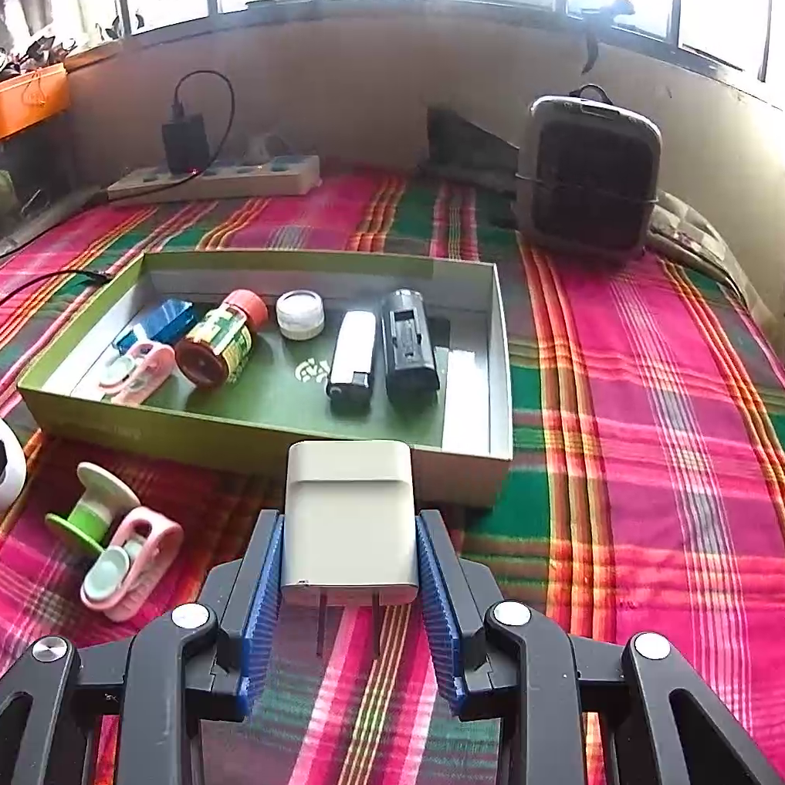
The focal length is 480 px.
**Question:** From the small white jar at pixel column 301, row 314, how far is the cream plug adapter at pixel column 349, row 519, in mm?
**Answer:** I get 177 millimetres.

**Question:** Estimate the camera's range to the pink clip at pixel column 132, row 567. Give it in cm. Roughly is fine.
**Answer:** The pink clip at pixel column 132, row 567 sits about 16 centimetres away.

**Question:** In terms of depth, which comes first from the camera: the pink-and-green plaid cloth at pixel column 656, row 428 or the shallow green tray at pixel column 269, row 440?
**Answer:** Closer: the shallow green tray

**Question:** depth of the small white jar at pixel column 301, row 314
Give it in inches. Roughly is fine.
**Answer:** I'd say 11 inches.

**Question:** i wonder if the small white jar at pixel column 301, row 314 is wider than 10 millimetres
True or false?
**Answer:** True.

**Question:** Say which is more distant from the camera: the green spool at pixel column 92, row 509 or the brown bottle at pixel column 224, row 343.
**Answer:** Probably the brown bottle.

